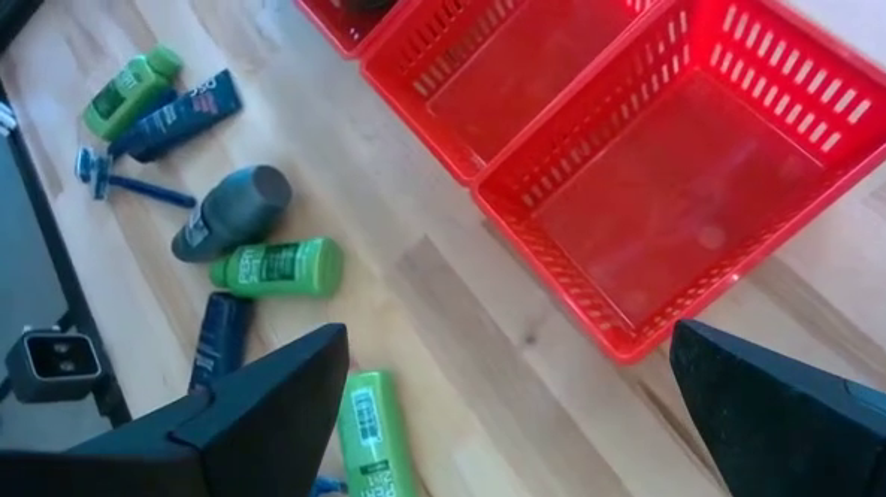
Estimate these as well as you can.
Which way, left or right, should the red basket located at (728, 118) be dragged across the image to reach the green bottle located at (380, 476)?
a. right
b. left

b.

fingertips past the red basket located at (728, 118) after moving the gripper 9 centimetres forward?
a. No
b. Yes

a.

Should the gripper move down or up in the image if it needs to back off from the green bottle?
a. up
b. down

a.

